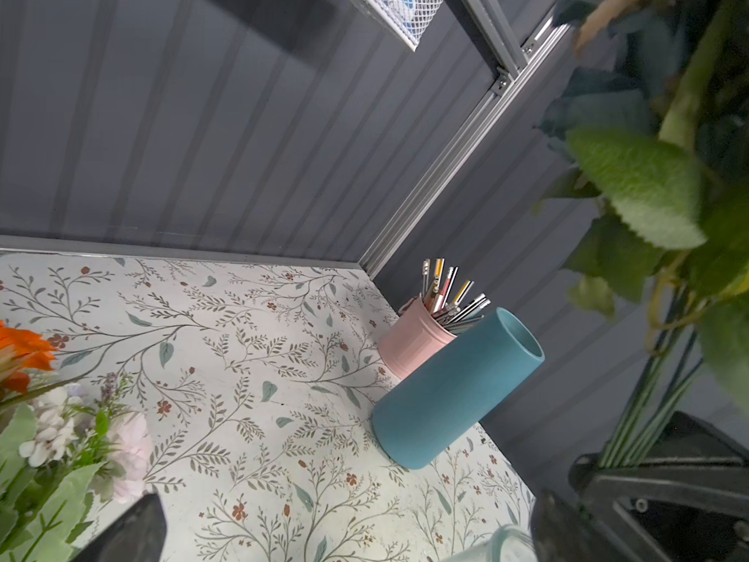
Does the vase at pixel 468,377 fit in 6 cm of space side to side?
No.
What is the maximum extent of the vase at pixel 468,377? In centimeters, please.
I'd say 21.8 cm.
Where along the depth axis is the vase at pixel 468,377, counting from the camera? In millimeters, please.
I'd estimate 397 mm.
